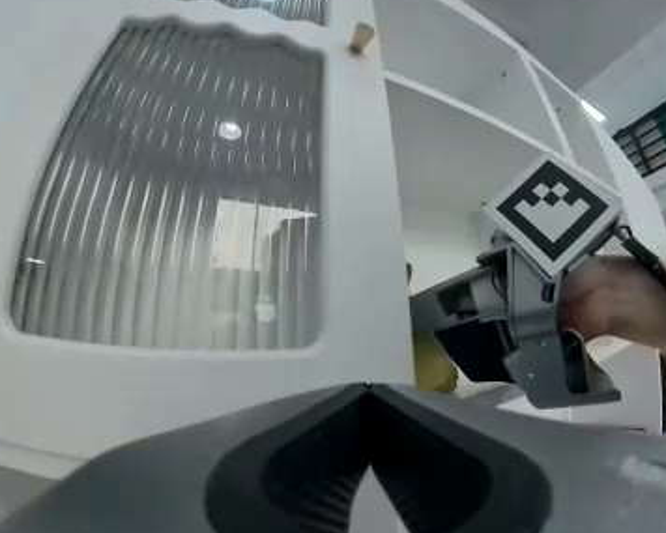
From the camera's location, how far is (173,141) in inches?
6.16

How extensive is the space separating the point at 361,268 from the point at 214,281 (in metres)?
0.09

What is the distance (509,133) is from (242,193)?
0.36m

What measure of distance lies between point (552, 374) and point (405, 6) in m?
0.60

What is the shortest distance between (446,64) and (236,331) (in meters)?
0.66

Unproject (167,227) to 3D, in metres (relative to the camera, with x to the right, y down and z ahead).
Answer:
(-0.091, -0.020, 0.145)

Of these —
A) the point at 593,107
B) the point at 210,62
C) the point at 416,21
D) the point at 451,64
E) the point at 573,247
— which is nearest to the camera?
the point at 573,247

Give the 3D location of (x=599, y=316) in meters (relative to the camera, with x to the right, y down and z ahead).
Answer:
(0.174, 0.037, 0.139)

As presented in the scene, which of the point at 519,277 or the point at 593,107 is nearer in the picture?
the point at 519,277

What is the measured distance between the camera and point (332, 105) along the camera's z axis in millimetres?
195

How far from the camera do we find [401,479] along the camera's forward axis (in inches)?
3.41

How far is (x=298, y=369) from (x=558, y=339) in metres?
0.16

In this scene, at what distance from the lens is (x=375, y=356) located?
162mm

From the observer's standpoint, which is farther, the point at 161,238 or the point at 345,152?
the point at 345,152

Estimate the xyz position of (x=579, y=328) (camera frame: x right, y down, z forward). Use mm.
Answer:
(163, 45, 148)

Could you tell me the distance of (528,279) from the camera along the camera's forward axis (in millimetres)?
145

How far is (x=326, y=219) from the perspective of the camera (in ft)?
0.57

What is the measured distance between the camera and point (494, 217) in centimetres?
16.1

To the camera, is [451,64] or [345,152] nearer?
[345,152]

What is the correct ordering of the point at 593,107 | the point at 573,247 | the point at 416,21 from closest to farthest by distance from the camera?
the point at 573,247
the point at 416,21
the point at 593,107

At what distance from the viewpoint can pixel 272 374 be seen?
14.2 cm

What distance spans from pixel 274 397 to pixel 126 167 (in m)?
0.15

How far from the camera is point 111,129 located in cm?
14.4
